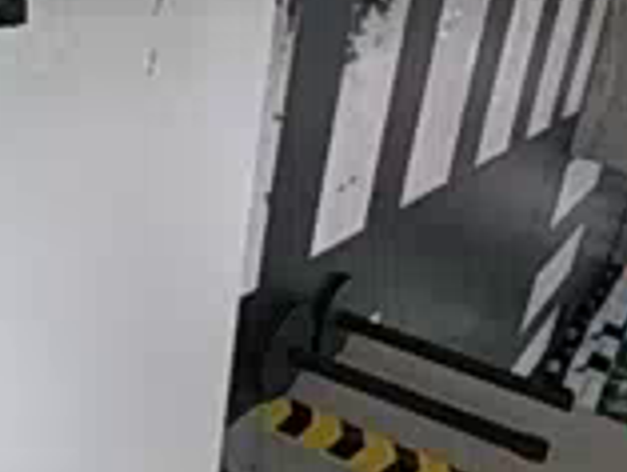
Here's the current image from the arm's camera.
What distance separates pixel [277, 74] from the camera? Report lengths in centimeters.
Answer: Approximately 223.2 cm
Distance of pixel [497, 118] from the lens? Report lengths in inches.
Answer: Approximately 167.8 in
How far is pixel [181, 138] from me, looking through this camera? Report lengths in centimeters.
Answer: Approximately 59.3 cm
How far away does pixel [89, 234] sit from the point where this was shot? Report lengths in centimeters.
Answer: Approximately 53.6 cm
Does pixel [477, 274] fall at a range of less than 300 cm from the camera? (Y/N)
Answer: N
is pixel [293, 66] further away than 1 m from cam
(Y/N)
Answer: Y
